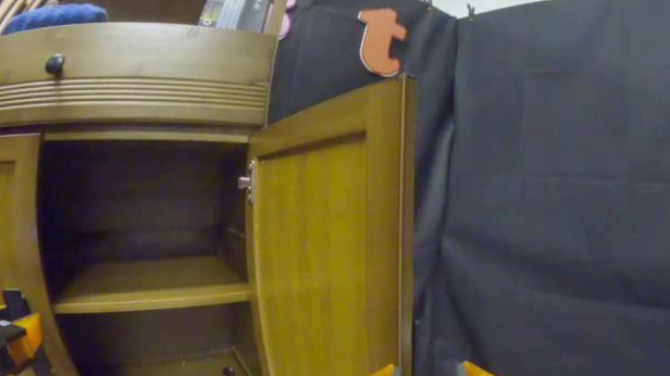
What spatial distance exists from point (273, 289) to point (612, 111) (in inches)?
32.66

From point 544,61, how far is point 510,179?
1.362 feet

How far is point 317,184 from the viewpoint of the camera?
0.270 meters

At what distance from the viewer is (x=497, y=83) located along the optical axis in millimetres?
929

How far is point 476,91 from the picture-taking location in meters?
0.994

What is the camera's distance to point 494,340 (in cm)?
79.4

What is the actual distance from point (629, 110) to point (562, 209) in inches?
13.05

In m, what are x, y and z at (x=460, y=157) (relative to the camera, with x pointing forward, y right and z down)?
(1.010, 0.382, -0.114)

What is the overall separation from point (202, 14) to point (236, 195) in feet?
1.188

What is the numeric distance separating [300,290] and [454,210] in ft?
2.632

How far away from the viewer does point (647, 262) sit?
0.485 metres

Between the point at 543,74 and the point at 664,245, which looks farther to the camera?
the point at 543,74

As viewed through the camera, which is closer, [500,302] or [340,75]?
[500,302]

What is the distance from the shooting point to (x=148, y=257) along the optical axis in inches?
25.15

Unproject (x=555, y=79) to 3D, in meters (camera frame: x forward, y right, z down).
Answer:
(0.758, 0.569, -0.357)

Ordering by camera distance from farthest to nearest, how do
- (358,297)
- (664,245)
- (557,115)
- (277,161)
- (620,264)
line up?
(557,115), (620,264), (664,245), (277,161), (358,297)

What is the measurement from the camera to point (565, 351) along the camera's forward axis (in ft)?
1.985

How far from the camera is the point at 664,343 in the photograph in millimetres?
400

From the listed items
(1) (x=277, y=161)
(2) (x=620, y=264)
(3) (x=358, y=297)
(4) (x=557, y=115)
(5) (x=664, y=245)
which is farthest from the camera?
(4) (x=557, y=115)

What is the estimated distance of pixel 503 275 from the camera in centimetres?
80.6

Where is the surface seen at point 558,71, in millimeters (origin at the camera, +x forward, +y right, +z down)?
(751, 578, -388)

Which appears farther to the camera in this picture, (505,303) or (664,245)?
(505,303)

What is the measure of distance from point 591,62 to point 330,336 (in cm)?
93.3
